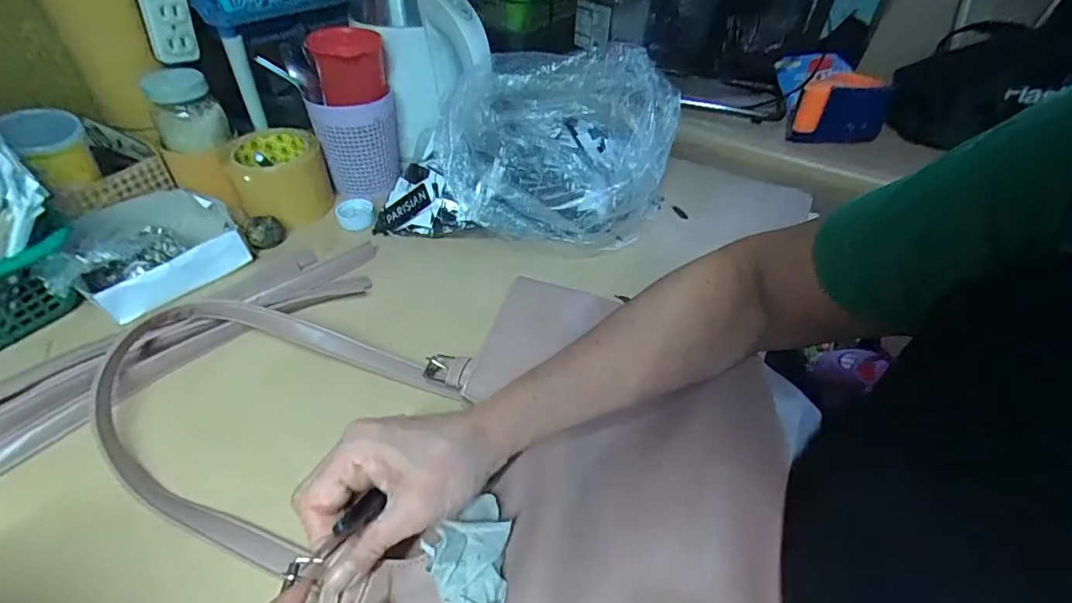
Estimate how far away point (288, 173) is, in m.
0.546
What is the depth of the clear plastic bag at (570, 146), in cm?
55.1
